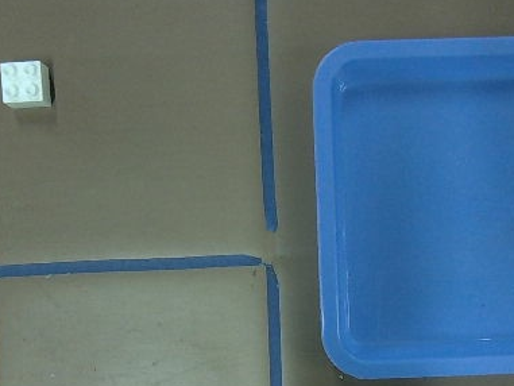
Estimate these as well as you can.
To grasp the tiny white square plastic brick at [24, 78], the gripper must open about 3.7 cm.
